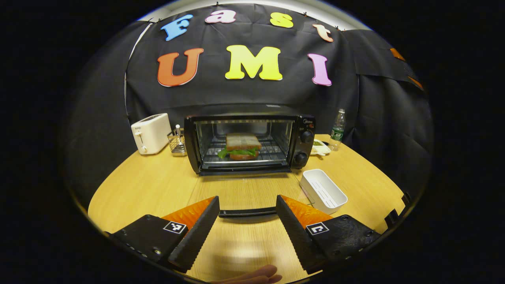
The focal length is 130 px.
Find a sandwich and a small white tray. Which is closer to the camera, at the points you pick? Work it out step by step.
Sandwich: at (242, 143), depth ≈ 34.6 cm
Small white tray: at (325, 194), depth ≈ 26.0 cm
Comparison: 26.0 < 34.6
Closer to the camera: small white tray
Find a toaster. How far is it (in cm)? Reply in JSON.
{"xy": [151, 129], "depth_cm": 37.6}
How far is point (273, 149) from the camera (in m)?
0.390
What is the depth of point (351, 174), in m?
0.327
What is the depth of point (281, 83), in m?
0.649
